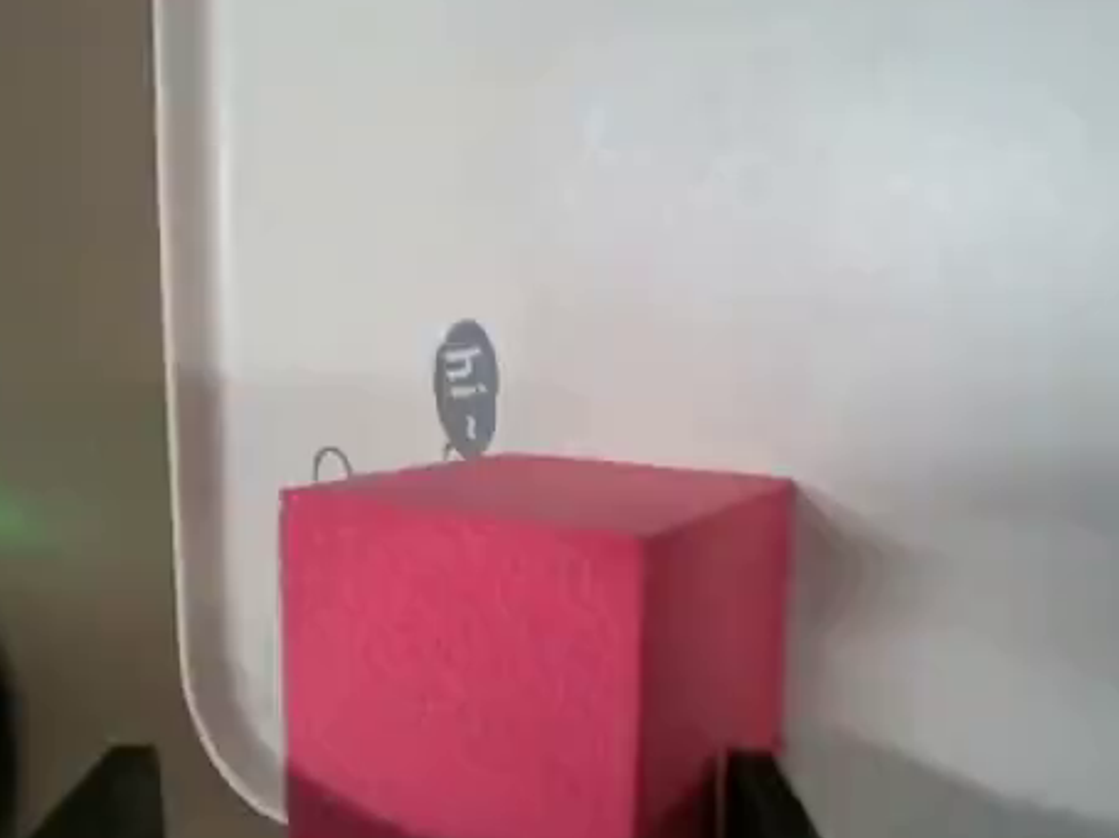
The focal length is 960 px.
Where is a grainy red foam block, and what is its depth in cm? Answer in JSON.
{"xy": [531, 644], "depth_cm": 12.4}
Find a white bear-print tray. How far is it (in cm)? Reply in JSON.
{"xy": [854, 176], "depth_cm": 15.4}
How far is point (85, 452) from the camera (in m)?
0.275
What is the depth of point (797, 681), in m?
0.167
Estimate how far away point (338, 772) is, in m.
0.143
